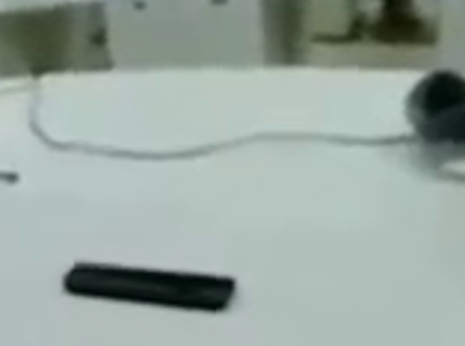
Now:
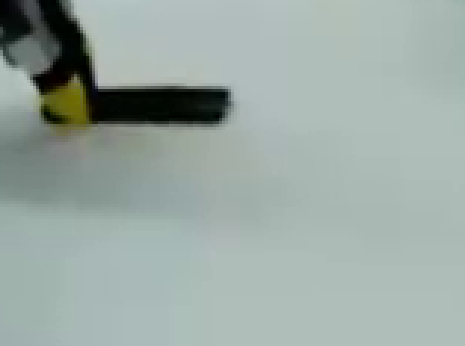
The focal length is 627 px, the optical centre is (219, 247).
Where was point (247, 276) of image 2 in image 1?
out of view
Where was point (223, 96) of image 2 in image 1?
[228, 284]
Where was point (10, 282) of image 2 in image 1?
out of view
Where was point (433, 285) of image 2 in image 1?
out of view
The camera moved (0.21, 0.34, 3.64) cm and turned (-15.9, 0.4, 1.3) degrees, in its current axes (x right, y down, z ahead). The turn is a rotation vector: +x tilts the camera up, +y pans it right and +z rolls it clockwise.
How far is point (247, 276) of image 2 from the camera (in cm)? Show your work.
Same point in image 1: out of view, so can't triangulate
Depth by eye ≈ 34.5 cm
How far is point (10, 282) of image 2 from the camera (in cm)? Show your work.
Same point in image 1: out of view, so can't triangulate
Depth by eye ≈ 35.8 cm
